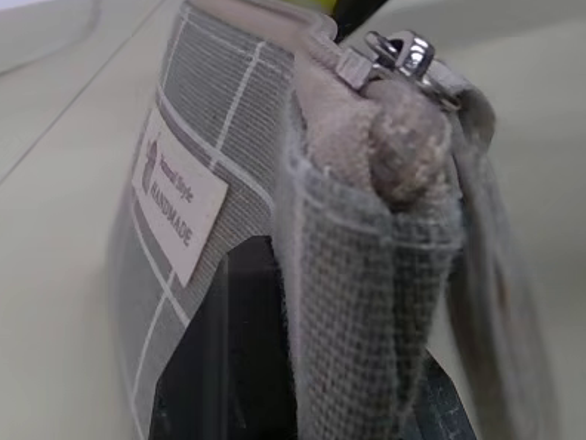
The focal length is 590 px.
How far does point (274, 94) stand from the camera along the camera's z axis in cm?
11.1

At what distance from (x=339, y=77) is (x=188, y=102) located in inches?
2.84

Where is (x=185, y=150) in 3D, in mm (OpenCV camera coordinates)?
(-26, -17, 140)

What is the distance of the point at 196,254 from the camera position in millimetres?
131

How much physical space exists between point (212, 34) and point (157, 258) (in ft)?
0.189

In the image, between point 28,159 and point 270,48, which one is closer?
point 270,48

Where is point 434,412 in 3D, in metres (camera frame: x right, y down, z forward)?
(0.015, 0.021, 0.066)

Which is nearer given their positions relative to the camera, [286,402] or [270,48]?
[286,402]

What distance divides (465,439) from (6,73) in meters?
0.504

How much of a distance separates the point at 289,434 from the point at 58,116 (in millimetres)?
369

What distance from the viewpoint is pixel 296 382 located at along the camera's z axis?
0.061m

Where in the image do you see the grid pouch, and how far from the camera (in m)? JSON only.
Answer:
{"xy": [210, 165], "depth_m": 0.130}

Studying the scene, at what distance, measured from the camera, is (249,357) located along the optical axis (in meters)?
0.063

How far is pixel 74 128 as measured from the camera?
1.181ft

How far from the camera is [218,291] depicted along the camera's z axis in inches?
2.82

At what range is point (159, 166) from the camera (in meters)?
0.151

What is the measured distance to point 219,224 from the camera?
12.4cm
